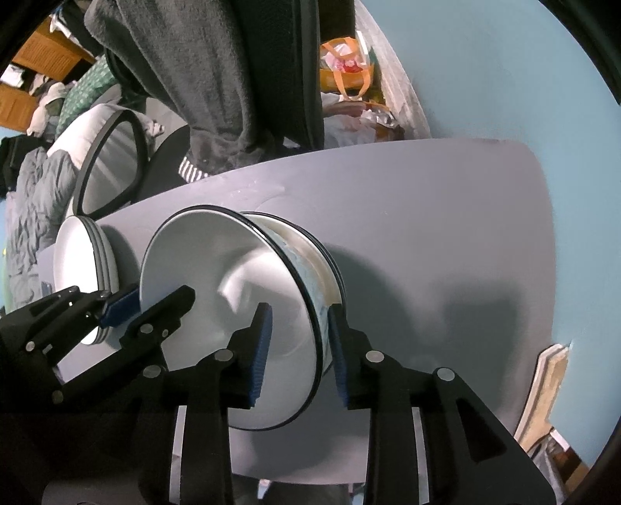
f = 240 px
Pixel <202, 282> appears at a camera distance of 5.7 inches.
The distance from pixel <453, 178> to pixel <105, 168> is 45.6 inches.
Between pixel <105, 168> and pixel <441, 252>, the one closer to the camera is pixel <441, 252>.
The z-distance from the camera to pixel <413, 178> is 7.1 inches.
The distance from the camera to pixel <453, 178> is 6.8 inches.
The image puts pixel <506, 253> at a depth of 6.4 inches.
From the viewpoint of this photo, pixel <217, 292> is 6.0 inches away.
